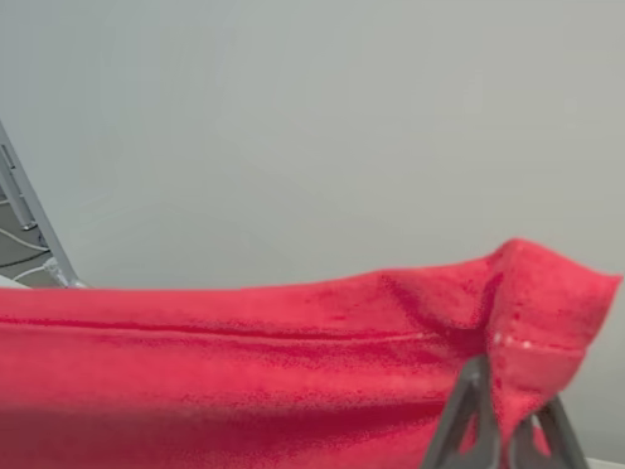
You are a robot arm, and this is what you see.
Query: What's the distance to the point at [572, 63] from the camera position?
A. 48.5 cm B. 34.3 cm
Result: A.
Query: From the camera's point of view, is the point at [23, 17] more than 100 cm away?
A. Yes B. No
Result: B.
Query: Report the depth value at the point at [357, 43].
A. 28.7 cm B. 57.8 cm C. 116.4 cm D. 14.2 cm
Result: B.
Query: How long would a straight line from the point at [602, 61] to the point at [166, 88] be?
A. 44.5 cm B. 20.4 cm C. 210.5 cm D. 96.8 cm
Result: A.
Query: Compute the depth of the point at [146, 1] in camera coordinates.
A. 67.0 cm B. 32.7 cm C. 137.3 cm
Result: A.
Query: Can you tell if the point at [502, 145] is closer to the camera than the point at [602, 61]?
A. Yes B. No
Result: B.
Query: Given 90 cm, is the point at [166, 88] nearer the camera than that?
A. No B. Yes
Result: B.
